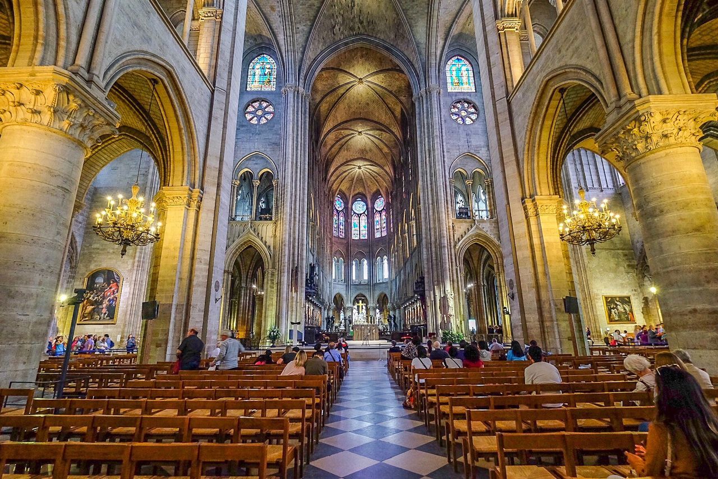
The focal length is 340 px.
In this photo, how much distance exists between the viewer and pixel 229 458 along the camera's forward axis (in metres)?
1.68

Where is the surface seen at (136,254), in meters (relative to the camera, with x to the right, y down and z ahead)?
(-11.18, 0.73, 17.19)

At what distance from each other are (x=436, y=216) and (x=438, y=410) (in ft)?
55.8

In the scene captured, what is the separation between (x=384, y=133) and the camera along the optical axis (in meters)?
34.8

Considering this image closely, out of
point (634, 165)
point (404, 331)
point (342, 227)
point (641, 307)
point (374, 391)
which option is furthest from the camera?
point (342, 227)

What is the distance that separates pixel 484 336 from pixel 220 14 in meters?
21.2

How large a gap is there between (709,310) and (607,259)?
631 inches

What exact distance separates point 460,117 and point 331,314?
79.7 feet

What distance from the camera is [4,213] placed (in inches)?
170

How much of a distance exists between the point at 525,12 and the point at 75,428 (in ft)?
44.1

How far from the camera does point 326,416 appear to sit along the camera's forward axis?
5262 mm

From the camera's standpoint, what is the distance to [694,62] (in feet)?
29.1

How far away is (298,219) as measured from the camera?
2067cm

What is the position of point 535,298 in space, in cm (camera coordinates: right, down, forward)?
(450, 150, 873)

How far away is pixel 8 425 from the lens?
2.25 meters

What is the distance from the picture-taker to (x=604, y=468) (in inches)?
88.9

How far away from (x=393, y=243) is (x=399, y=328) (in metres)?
9.43

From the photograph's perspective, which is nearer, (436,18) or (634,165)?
(634,165)

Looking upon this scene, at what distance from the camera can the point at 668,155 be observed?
5211 mm

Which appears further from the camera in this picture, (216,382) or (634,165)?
(634,165)

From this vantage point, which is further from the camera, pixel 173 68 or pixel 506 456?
pixel 173 68

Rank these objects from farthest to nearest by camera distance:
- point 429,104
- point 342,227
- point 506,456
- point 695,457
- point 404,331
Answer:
point 342,227, point 404,331, point 429,104, point 506,456, point 695,457

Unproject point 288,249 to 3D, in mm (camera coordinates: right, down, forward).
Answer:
(-4036, 574, 19500)
